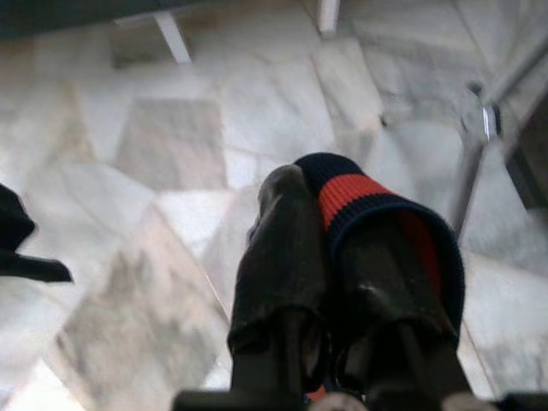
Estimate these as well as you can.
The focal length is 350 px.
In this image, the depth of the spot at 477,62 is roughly 0.862 m.
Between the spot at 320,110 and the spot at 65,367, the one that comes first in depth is the spot at 65,367.
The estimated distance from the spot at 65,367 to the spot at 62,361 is 0.015 m.
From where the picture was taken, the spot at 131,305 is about 0.722 m away.
